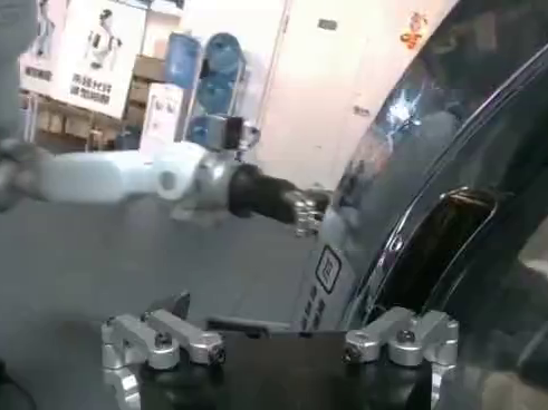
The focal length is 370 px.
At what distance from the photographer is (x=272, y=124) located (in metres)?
3.60

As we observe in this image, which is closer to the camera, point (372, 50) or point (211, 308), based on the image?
point (211, 308)

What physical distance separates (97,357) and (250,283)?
0.87 m

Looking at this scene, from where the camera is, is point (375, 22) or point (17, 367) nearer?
point (17, 367)

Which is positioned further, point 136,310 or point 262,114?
point 262,114

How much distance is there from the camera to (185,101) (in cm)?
320.3

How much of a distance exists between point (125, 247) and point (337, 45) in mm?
2766

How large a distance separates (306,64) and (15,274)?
3046mm

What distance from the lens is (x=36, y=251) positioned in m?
1.32

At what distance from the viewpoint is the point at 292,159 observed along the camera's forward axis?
3.60 meters

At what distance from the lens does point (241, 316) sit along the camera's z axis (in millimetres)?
1358

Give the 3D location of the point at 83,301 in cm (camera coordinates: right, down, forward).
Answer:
(-59.8, 30.1, 111.7)

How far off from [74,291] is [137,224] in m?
0.85

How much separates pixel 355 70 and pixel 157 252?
8.563ft

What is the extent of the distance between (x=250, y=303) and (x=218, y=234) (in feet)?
2.83

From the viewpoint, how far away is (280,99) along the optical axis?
3.57 meters

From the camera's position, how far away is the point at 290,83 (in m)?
3.54

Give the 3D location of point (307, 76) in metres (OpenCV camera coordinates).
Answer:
(0.308, -1.209, 3.512)

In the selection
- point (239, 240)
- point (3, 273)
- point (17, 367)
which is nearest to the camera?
point (17, 367)

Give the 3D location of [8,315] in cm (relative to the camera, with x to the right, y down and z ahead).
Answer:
(-70.7, 29.4, 93.4)

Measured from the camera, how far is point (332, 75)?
3479mm

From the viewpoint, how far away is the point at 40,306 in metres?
1.01

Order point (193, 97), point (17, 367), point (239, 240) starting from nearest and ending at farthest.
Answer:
point (17, 367) < point (239, 240) < point (193, 97)
